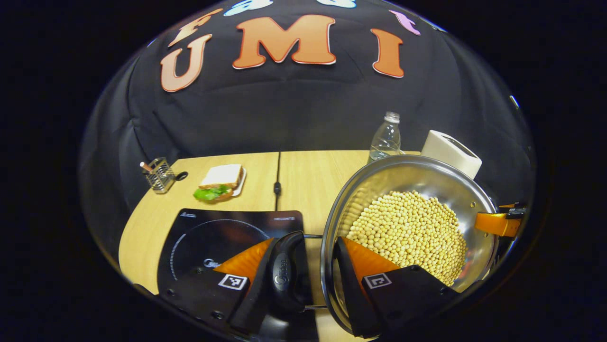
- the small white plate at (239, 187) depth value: 0.355 m
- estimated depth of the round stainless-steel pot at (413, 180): 0.197 m
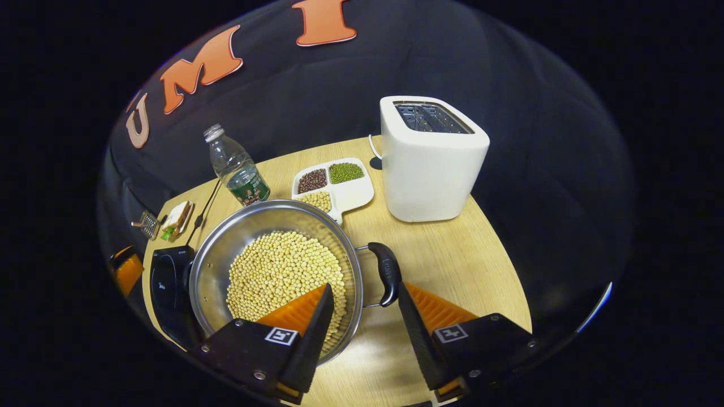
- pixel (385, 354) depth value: 0.148 m
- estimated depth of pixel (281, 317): 0.090 m
